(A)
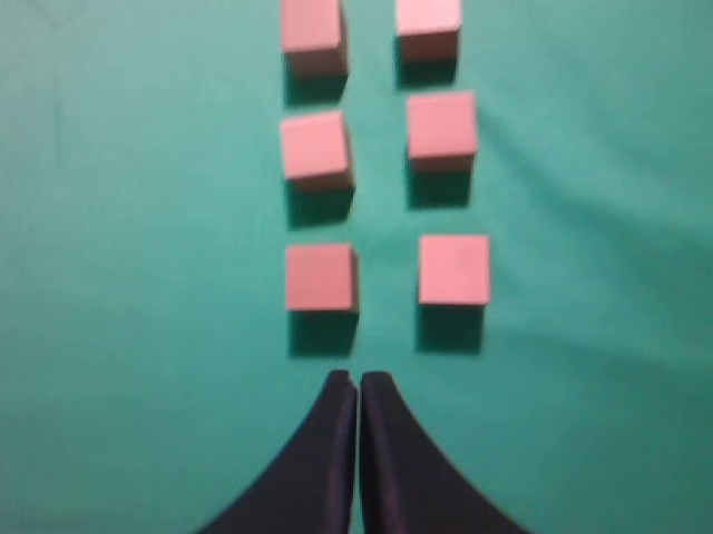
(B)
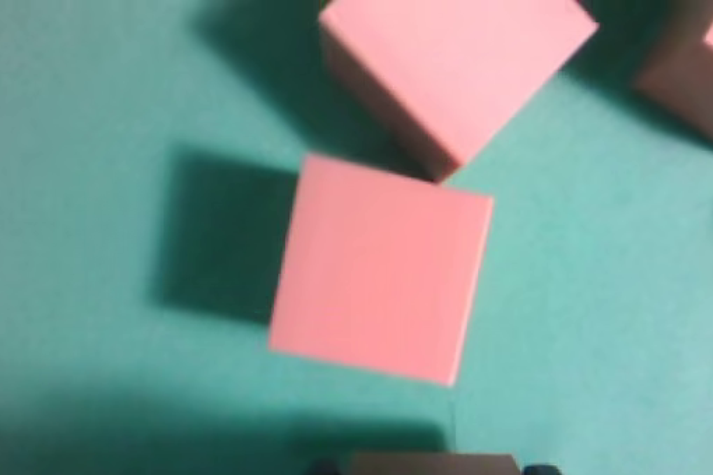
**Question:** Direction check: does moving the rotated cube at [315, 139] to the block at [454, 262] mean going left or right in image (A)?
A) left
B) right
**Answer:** B)

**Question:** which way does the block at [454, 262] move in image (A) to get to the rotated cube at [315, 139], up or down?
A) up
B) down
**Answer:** A)

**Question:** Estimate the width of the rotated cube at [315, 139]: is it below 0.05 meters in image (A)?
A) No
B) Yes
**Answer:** B)

